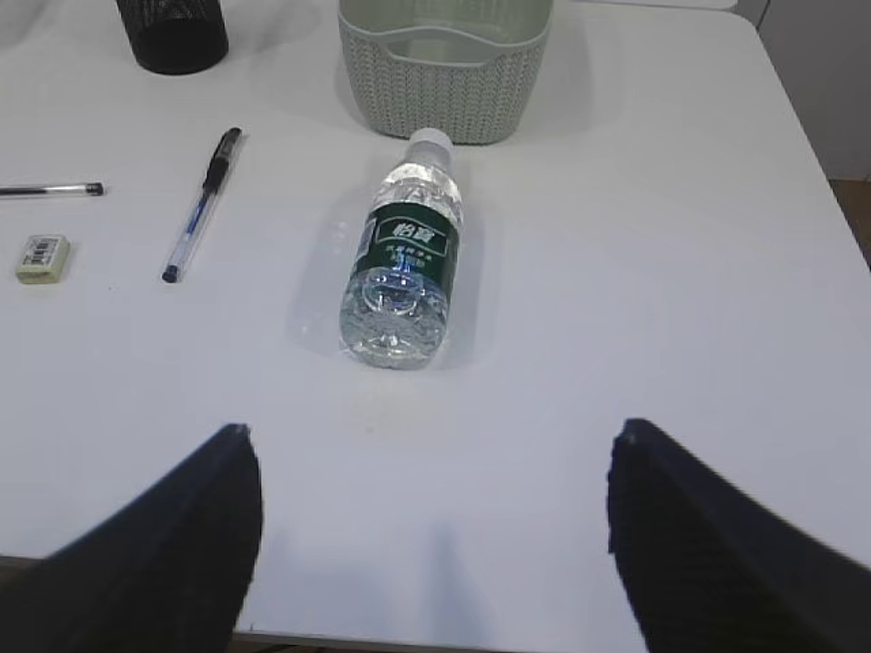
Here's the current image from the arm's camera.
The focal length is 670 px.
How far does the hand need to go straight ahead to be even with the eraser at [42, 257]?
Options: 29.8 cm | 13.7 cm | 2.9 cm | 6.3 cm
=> 29.8 cm
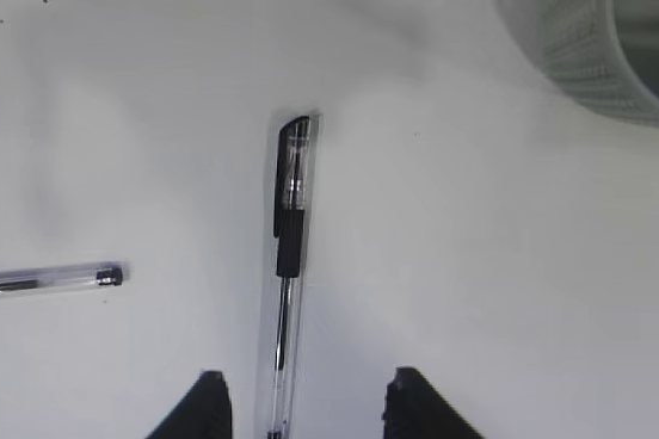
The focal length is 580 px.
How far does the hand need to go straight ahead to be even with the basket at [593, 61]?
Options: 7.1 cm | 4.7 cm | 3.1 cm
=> 7.1 cm
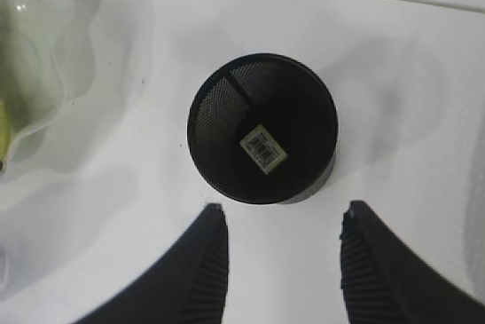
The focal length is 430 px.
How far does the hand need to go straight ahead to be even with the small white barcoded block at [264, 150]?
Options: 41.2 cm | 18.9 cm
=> 18.9 cm
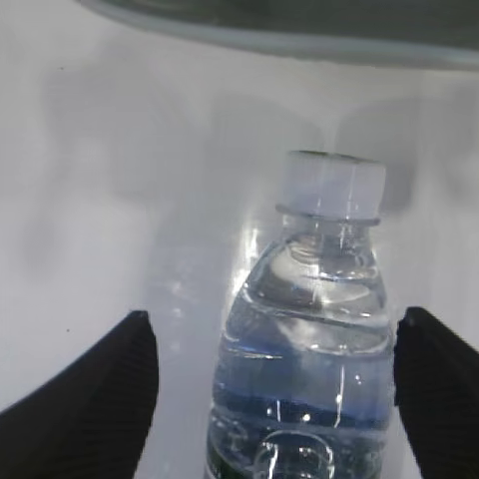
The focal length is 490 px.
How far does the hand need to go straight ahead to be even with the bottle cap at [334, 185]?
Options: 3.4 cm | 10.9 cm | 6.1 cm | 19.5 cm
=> 3.4 cm
